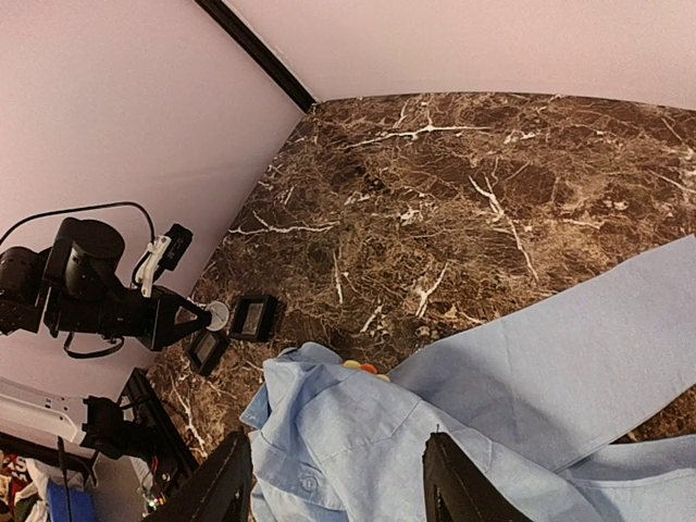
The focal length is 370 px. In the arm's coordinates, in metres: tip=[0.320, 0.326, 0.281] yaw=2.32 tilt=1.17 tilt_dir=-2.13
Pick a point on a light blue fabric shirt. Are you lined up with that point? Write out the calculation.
Light blue fabric shirt: pixel (544, 381)
Spot straight below the gripper: (500, 472)
Gap right in the picture ≈ 0.055 m
Gap up in the picture ≈ 0.073 m
Picture right, in the arm's axes = (cos(yaw), sin(yaw)) = (cos(2.32), sin(2.32)) = (-0.681, 0.732)
Picture up, in the arm's axes = (-sin(yaw), cos(yaw)) = (-0.732, -0.681)
Move = gap right × picture right + gap up × picture up = 0.055 × (-0.681, 0.732) + 0.073 × (-0.732, -0.681) = (-0.091, -0.009) m
Goal = tip + move = (0.320, 0.326) + (-0.091, -0.009) = (0.229, 0.317) m
Distance to move = √((-0.091)² + (-0.009)²) = 0.091 m
Lined up (within 0.02 m)? 0.091 ≥ 0.02, so no
